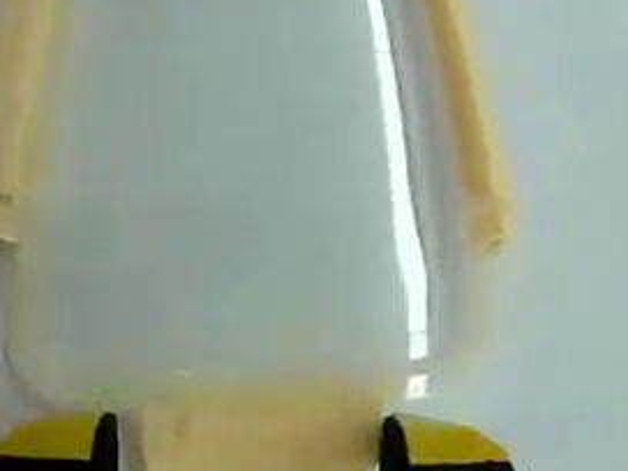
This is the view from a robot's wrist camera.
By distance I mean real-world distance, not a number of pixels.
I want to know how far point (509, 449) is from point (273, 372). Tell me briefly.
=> Around 84 mm, point to point.
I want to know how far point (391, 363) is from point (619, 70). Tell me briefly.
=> Around 178 mm, point to point.
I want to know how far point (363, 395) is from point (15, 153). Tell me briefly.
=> Around 121 mm, point to point.
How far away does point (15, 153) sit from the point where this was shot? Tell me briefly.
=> Maybe 119 mm.
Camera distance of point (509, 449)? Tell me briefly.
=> That's 143 mm.
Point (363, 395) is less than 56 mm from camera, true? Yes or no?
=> no
